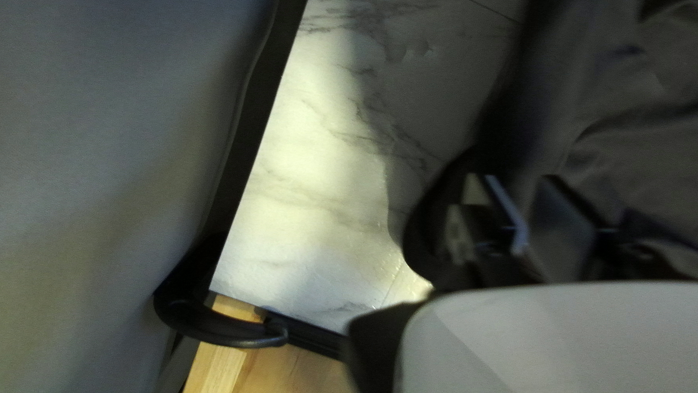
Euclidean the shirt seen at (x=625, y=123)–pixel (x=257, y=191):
31 centimetres.
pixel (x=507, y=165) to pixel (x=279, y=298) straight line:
23 centimetres.
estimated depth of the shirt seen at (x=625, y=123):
32 centimetres.
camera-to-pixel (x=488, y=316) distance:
7 centimetres.
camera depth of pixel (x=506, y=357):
7 centimetres.
